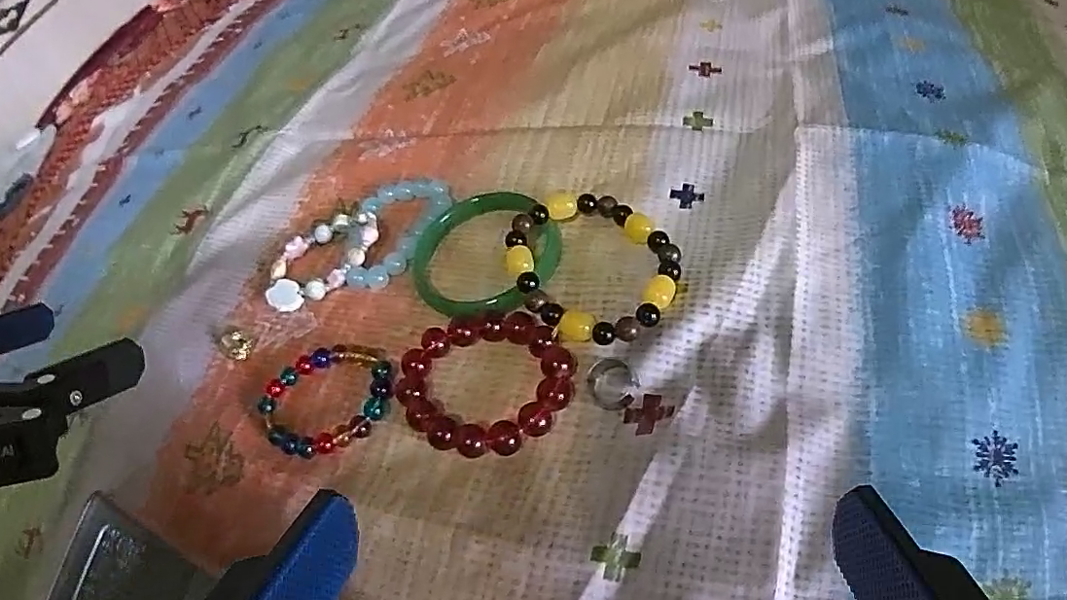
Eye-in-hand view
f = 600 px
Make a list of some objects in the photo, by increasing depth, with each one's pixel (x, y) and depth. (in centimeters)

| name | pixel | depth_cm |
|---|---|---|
| red bead bracelet | [442, 431] | 22.4 |
| silver ring | [612, 385] | 22.9 |
| yellow and black bracelet | [660, 292] | 24.1 |
| multicolored bead bracelet | [382, 371] | 24.3 |
| green jade bangle | [549, 254] | 27.0 |
| white bead bracelet | [358, 227] | 29.8 |
| light blue bead bracelet | [436, 195] | 30.6 |

